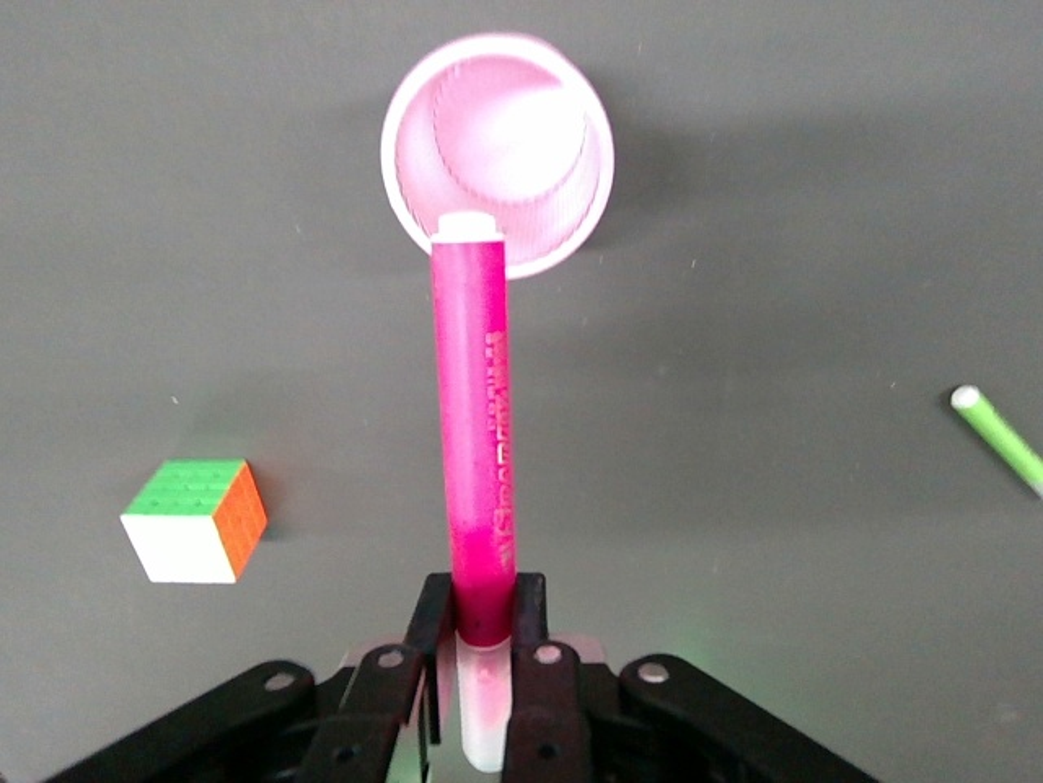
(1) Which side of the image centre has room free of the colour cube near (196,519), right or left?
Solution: right
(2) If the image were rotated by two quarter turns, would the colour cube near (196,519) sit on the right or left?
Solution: right
